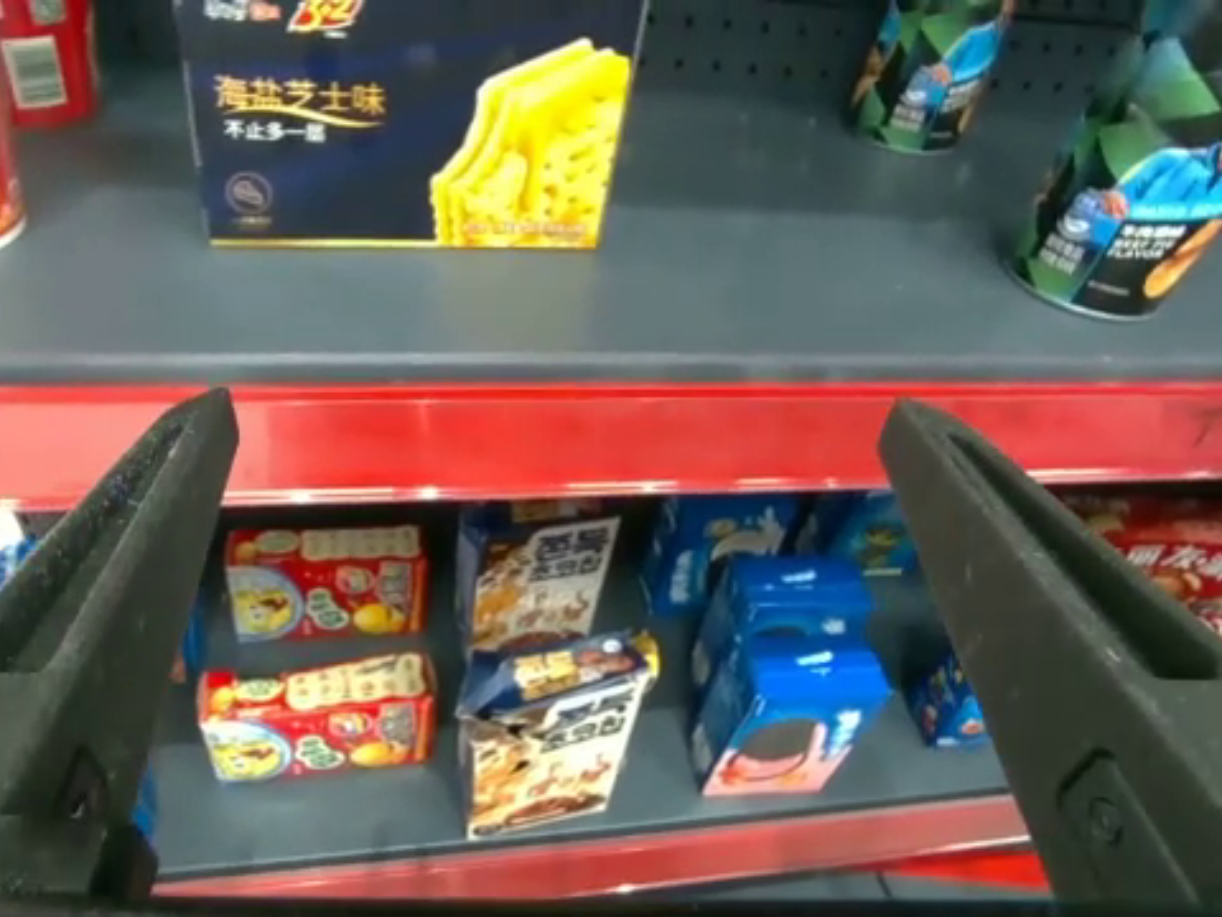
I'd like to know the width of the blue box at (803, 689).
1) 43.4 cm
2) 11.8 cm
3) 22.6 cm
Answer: 2
